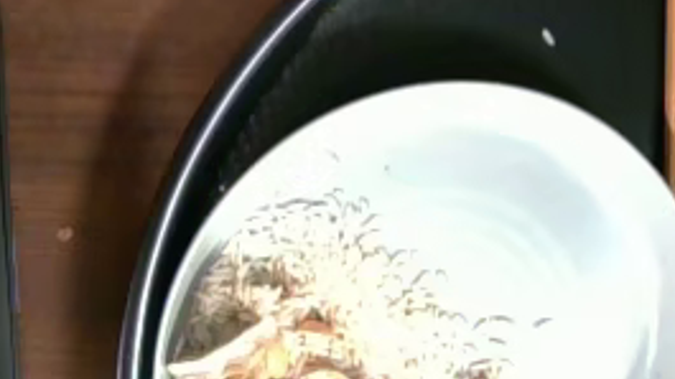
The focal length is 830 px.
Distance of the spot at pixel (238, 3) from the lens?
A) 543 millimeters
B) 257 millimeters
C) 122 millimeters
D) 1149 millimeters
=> B
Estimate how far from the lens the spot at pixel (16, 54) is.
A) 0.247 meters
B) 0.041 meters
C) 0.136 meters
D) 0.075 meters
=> A
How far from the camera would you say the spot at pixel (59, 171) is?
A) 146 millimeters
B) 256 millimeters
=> B
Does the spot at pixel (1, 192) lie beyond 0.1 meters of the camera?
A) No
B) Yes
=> B
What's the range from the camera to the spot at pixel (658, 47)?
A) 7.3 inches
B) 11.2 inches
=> B
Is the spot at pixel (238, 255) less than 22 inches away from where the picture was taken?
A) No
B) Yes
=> B
